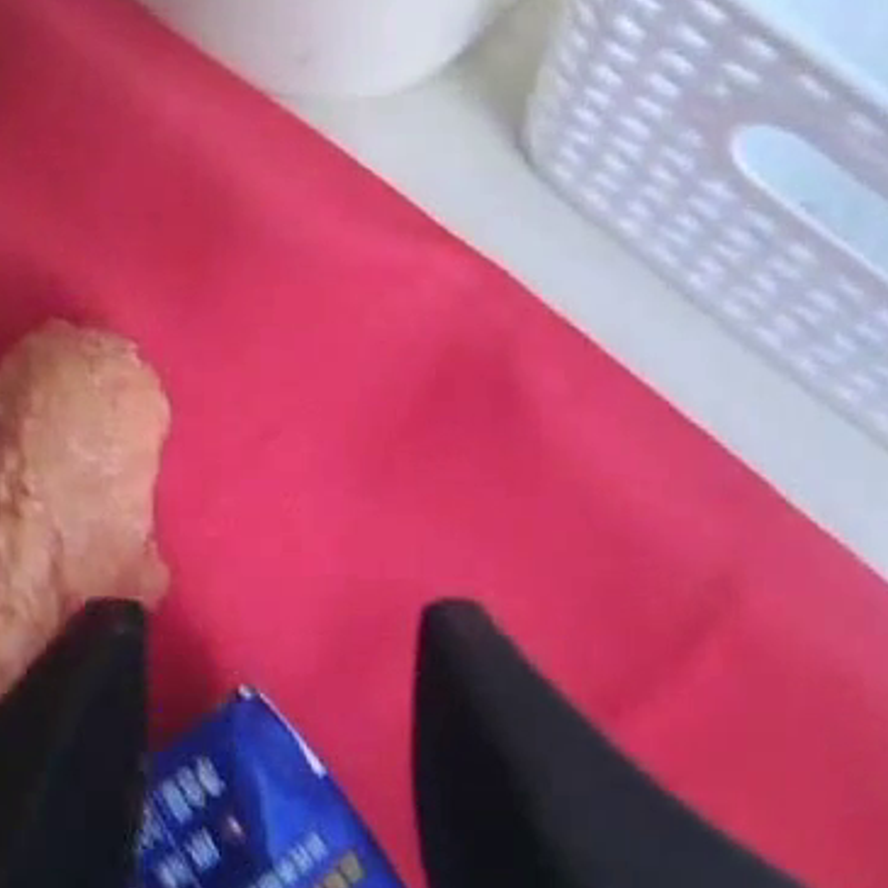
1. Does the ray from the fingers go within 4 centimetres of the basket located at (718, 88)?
No.
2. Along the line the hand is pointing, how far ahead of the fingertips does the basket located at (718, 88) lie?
9.2 centimetres.
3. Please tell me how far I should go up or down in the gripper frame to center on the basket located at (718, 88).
4.4 centimetres up.
